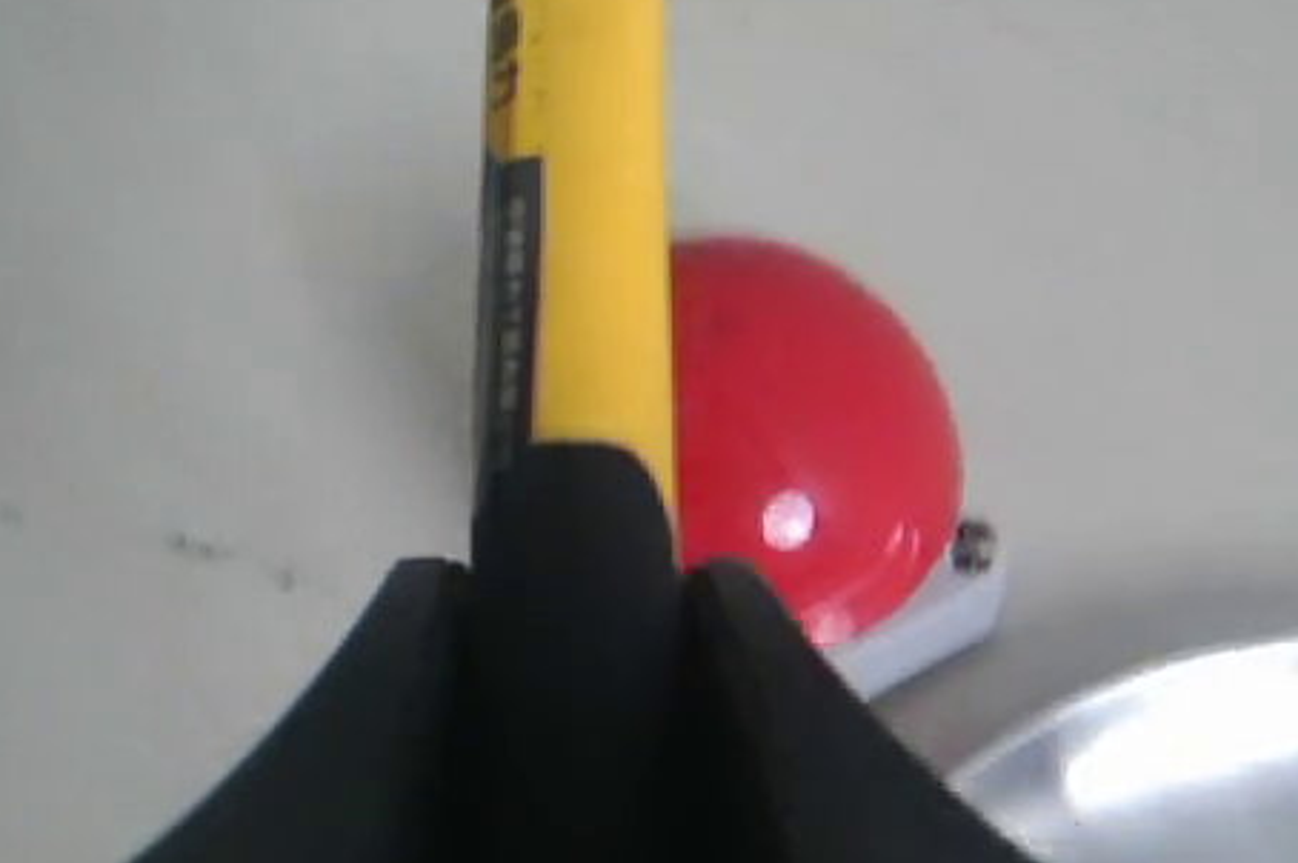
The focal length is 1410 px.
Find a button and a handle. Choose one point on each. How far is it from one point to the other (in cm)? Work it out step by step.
Button: at (821, 430), depth ≈ 25.2 cm
Handle: at (578, 70), depth ≈ 11.3 cm
Difference in the image plane ≈ 6.3 cm
Depth difference = 25.2 − 11.3 = 13.9 cm
Distance = √(difference in the image plane² + depth difference²) = √(6.3² + 13.9²) = 15.3 cm
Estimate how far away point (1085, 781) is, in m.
0.263
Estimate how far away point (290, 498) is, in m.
0.338
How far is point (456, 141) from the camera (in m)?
0.404
